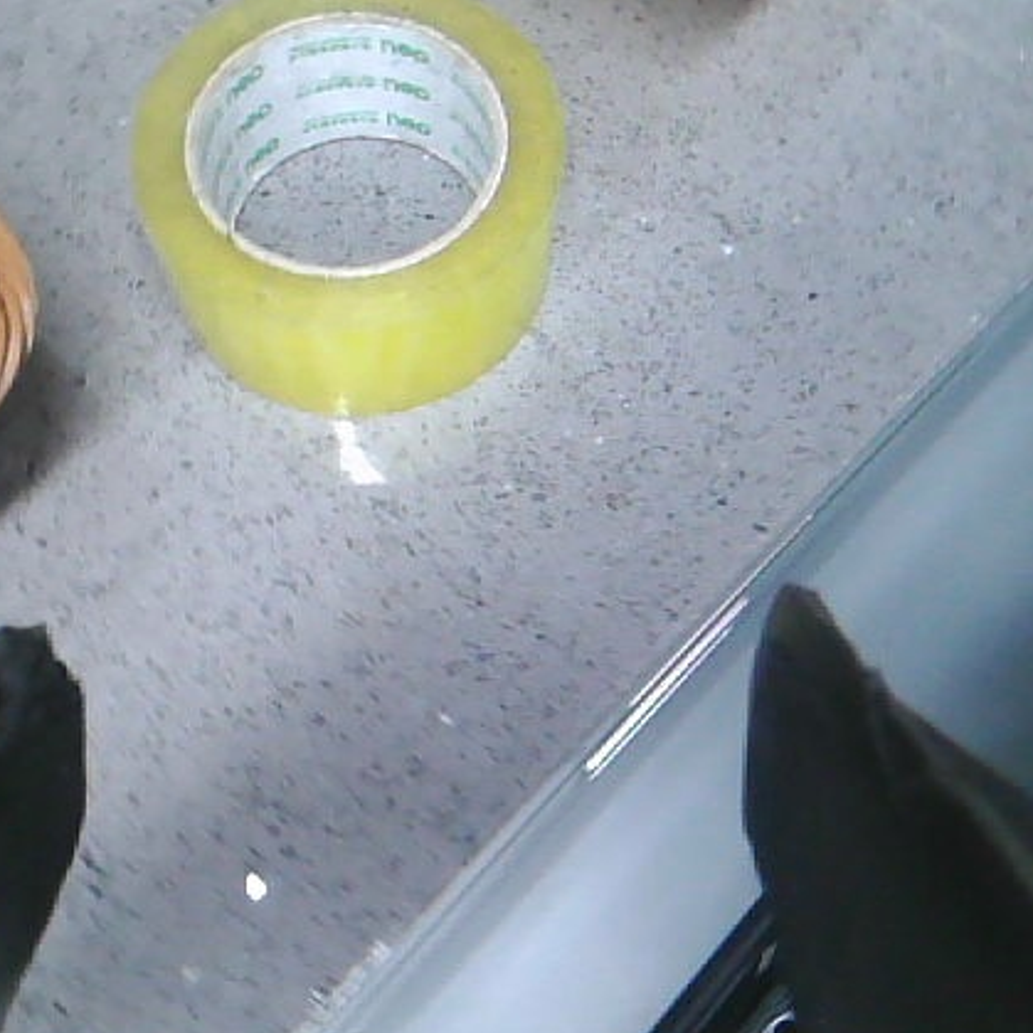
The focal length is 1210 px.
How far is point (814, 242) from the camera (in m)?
0.35
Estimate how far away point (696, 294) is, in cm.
34.2
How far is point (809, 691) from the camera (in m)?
0.11
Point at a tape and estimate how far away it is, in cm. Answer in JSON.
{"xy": [319, 60], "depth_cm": 33.6}
